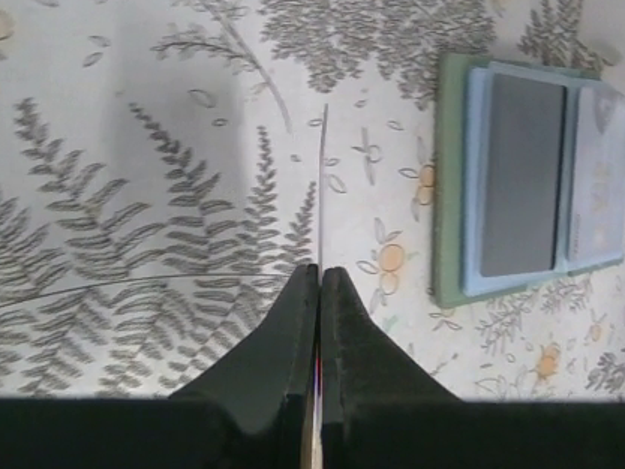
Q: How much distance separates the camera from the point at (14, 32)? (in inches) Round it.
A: Roughly 6in.
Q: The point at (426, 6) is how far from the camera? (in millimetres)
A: Roughly 244mm.
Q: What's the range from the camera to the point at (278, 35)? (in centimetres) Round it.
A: Roughly 20cm.
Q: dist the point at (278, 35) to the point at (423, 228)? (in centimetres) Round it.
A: Roughly 10cm.
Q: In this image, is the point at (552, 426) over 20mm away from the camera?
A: Yep.
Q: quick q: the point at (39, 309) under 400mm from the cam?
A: Yep.
